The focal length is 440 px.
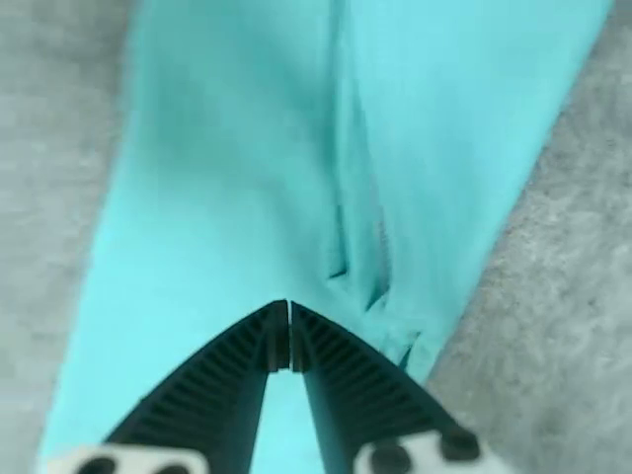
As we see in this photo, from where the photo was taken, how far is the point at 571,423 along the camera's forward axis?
0.622 ft

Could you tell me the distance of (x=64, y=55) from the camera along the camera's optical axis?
165mm

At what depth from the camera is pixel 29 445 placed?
22.7 centimetres

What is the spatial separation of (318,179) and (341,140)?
17 millimetres

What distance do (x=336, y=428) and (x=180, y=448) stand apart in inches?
1.15

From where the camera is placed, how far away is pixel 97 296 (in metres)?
0.196

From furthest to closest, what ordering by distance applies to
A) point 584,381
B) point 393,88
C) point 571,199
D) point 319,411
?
point 584,381, point 571,199, point 393,88, point 319,411

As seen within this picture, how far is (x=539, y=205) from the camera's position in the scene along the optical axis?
0.164m

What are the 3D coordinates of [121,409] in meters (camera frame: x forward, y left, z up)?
(0.213, 0.092, -0.082)

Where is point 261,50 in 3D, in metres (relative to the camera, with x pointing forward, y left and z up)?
(0.149, 0.018, 0.062)

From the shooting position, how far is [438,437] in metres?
0.077

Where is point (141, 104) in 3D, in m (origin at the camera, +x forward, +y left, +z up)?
(0.167, 0.065, 0.050)

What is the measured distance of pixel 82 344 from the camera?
205 mm

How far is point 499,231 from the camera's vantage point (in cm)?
16.6

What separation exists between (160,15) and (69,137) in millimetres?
60

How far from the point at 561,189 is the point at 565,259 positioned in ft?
0.090

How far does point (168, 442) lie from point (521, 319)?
0.146 metres

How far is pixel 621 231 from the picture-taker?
6.46 inches

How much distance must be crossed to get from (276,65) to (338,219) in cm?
5.6

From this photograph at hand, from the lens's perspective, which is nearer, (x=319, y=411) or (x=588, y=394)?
(x=319, y=411)

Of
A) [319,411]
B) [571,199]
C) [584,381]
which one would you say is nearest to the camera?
[319,411]

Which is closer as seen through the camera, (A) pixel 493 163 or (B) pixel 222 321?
(A) pixel 493 163

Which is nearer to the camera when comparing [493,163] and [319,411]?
[319,411]
